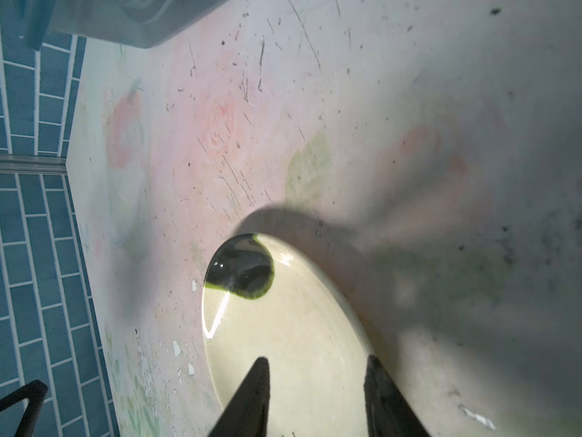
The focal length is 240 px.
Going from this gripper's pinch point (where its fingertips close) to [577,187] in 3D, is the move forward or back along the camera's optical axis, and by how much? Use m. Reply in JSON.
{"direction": "back", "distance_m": 0.027}

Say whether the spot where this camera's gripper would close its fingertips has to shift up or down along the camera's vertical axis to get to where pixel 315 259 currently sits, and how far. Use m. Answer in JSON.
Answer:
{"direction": "up", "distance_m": 0.032}

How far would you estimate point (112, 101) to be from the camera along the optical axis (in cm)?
36.7

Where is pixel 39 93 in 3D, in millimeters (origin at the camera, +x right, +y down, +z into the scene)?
(-484, -225, 530)

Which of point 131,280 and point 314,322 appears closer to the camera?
point 314,322

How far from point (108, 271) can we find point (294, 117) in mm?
512

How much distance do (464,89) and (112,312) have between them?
24.83 inches

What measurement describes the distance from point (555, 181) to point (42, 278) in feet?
2.960

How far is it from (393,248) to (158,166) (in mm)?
261

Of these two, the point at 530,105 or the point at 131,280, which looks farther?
the point at 131,280

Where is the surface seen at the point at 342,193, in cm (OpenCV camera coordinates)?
(2.6, -1.1, 12.1)

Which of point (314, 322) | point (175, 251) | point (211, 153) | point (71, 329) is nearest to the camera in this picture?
point (314, 322)

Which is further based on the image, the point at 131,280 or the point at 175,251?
the point at 131,280

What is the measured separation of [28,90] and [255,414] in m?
0.714

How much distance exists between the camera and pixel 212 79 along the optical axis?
0.191 meters

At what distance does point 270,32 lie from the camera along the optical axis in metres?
0.147

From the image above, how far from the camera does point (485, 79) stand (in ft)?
0.260

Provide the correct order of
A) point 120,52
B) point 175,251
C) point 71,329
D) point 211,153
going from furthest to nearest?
1. point 71,329
2. point 120,52
3. point 175,251
4. point 211,153

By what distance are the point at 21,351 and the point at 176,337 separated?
22.37 inches

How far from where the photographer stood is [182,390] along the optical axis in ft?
0.962

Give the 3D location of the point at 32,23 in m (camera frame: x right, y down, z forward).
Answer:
(-0.151, -0.107, 0.163)

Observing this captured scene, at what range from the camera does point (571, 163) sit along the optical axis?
66mm

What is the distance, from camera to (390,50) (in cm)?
10.0

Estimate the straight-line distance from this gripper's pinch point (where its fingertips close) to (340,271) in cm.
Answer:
4.7

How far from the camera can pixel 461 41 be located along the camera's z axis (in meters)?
0.083

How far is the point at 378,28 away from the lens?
103 millimetres

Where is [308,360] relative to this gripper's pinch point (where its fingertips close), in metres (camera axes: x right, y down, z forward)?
(0.003, 0.023, 0.046)
